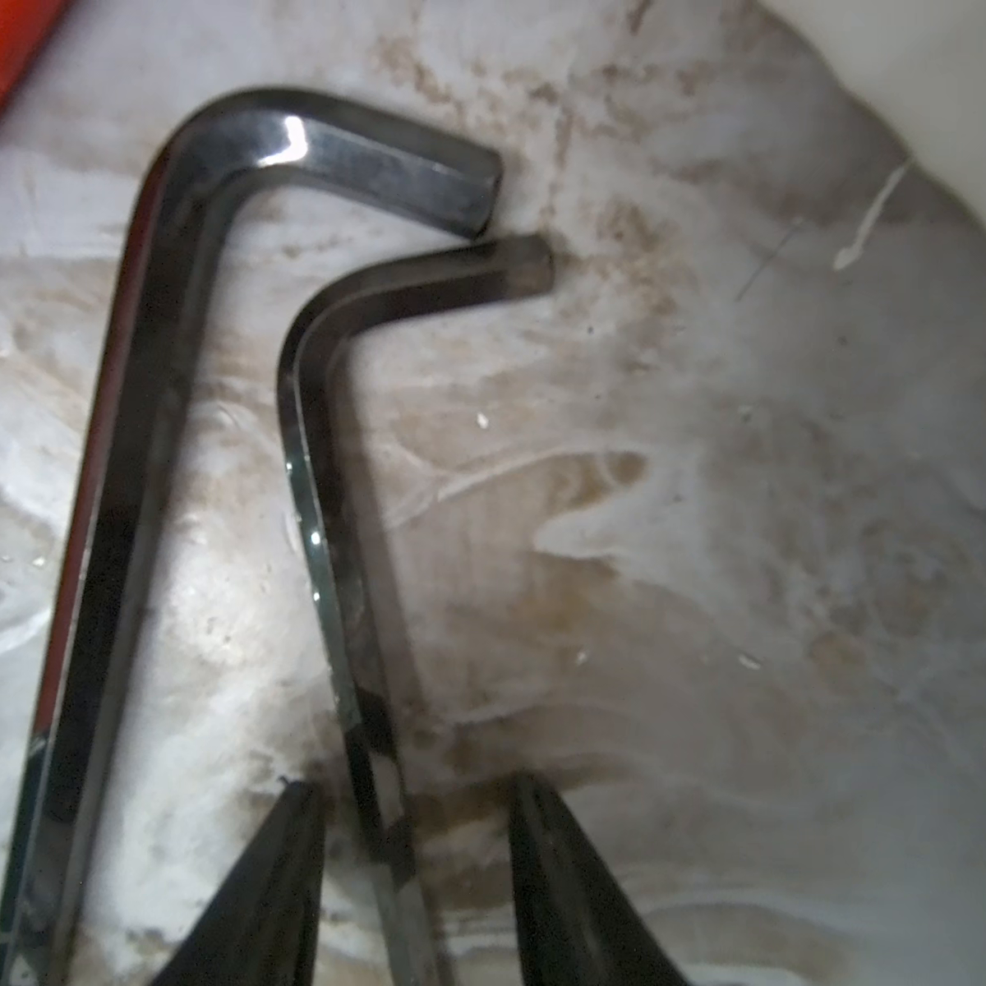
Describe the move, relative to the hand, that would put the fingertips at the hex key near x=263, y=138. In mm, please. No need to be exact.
22 mm to the left, 94 mm up and 25 mm forward, gripper frame.

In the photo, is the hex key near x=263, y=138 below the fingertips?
No.

